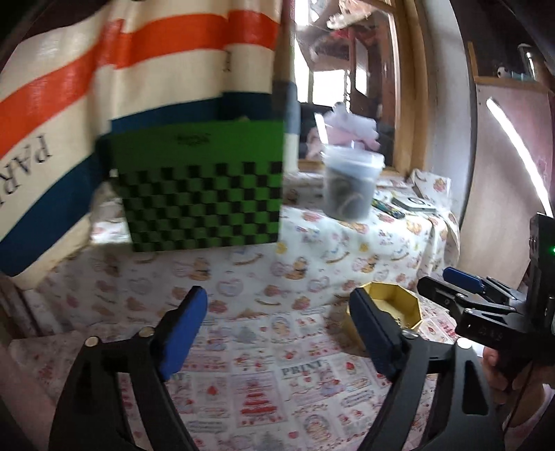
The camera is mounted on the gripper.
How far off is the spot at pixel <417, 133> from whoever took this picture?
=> Its depth is about 40.1 centimetres.
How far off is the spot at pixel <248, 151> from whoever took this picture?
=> Its depth is about 18.8 centimetres.
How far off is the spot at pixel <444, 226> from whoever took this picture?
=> Its depth is about 33.5 centimetres.
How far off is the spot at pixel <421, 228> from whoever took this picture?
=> Its depth is about 32.2 centimetres.
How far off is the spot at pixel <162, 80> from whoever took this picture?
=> Its depth is about 20.6 centimetres.
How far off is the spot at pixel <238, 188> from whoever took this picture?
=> Its depth is about 20.3 centimetres.
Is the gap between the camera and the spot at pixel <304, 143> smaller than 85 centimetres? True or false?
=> True
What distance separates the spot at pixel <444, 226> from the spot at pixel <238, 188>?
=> Roughly 40.3 centimetres.
